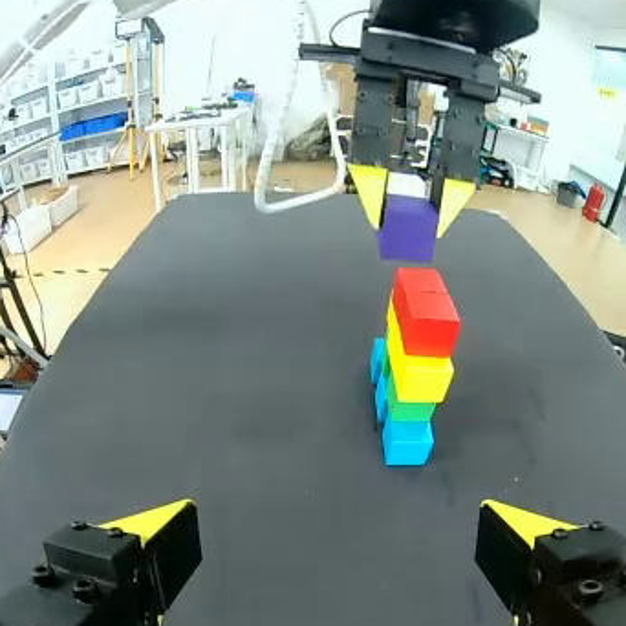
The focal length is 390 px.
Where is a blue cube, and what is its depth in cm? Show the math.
Position in the image: (407, 440)
Endpoints: (383, 442), (432, 442)
Span in the image = 432 - 383 = 49 px
Physical span: about 3.5 cm
Depth = focal length * physical span / span in the image = 390 * 3.5 / 49 = 27.9 cm
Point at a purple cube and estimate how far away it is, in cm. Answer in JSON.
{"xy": [407, 237], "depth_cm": 20.6}
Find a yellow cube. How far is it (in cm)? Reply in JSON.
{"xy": [420, 376], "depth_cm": 23.8}
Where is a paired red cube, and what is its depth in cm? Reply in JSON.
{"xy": [423, 306], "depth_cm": 23.3}
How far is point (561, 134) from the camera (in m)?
3.604
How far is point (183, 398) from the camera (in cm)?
30.8
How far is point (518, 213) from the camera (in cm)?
320.9
